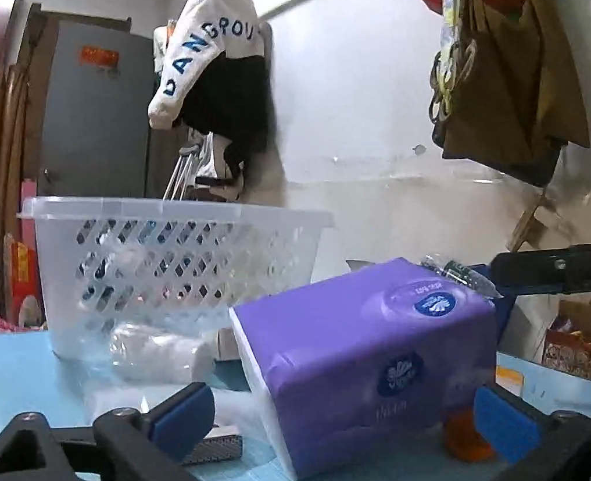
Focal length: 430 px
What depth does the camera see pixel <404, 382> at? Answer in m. 0.190 m
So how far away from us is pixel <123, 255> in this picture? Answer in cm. 32.1 cm
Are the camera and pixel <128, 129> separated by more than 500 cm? no
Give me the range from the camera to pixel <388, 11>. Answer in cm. 113.8 cm
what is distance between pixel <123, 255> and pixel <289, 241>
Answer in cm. 14.4 cm
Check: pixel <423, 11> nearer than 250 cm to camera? yes
